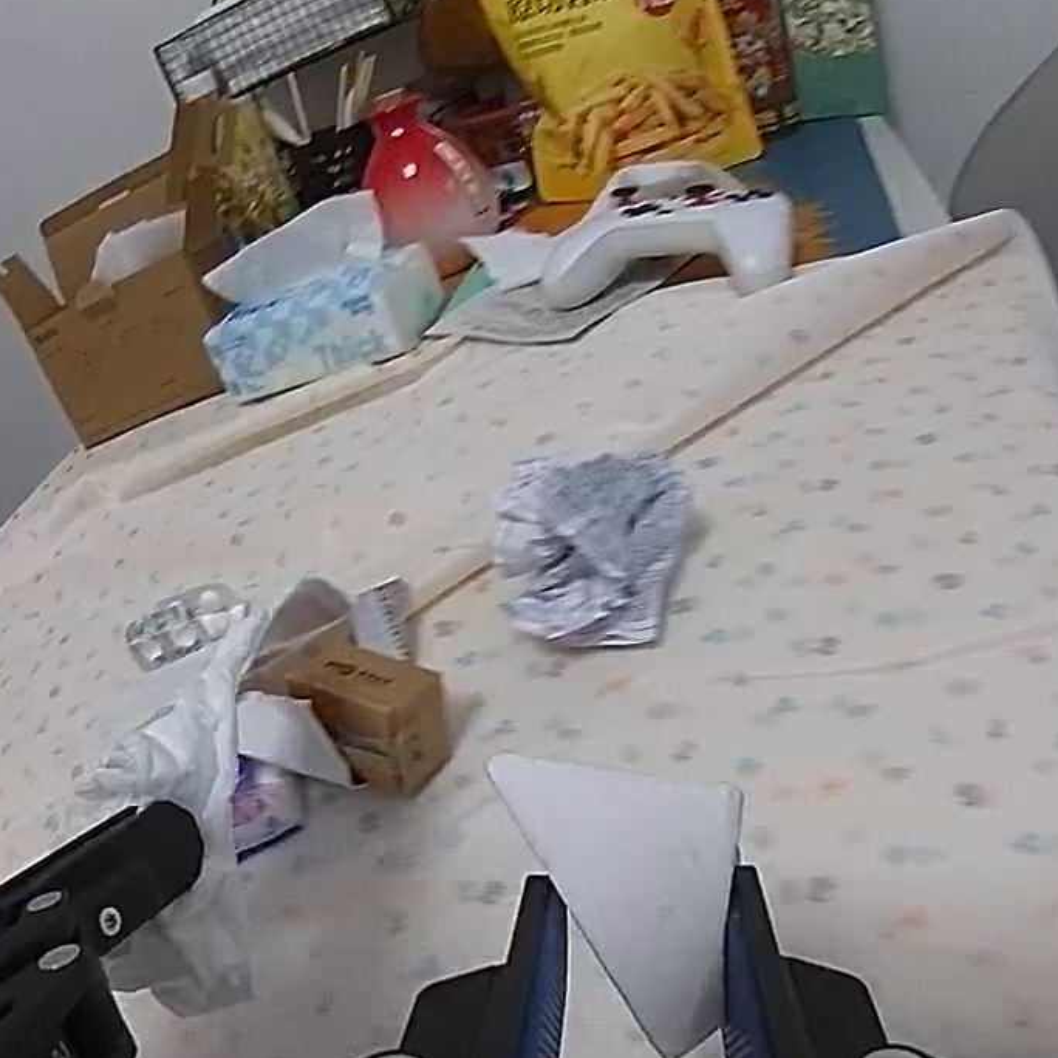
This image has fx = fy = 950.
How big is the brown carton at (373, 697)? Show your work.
Physical size ≈ 5.2 cm
Edge pixels: (333, 646), (434, 772)
Size in pixels = √((434 − 333)² + (772 − 646)²) = 161 px
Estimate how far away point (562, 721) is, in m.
0.30
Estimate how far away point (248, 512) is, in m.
0.47
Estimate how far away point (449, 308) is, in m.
0.59
